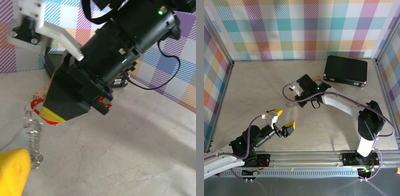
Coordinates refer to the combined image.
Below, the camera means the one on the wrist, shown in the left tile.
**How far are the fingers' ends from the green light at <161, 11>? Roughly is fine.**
147 mm

